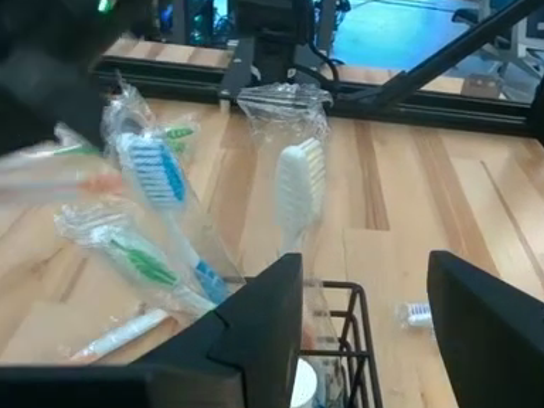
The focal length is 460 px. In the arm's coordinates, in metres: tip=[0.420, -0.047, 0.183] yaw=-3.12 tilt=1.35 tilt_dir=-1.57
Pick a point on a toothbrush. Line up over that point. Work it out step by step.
Toothbrush: pixel (150, 166)
Where the gripper would land: below the image
Error right in the image ≈ -0.069 m
Error up in the image ≈ 0.050 m
Image right, in the arm's axes = (cos(yaw), sin(yaw)) = (cos(-3.12), sin(-3.12)) = (-1.000, -0.022)
Image up, in the arm's axes = (-sin(yaw), cos(yaw)) = (0.022, -1.000)
Move = error right · image right + error up · image up = -0.069 · (-1.000, -0.022) + 0.050 · (0.022, -1.000) = (0.070, -0.048) m
Target = tip + move = (0.420, -0.047) + (0.070, -0.048) = (0.490, -0.095) m
Distance to move = √(0.070² + (-0.048)²) = 0.085 m
Lined up already (within 0.02 m)? 0.085 ≥ 0.02, so no
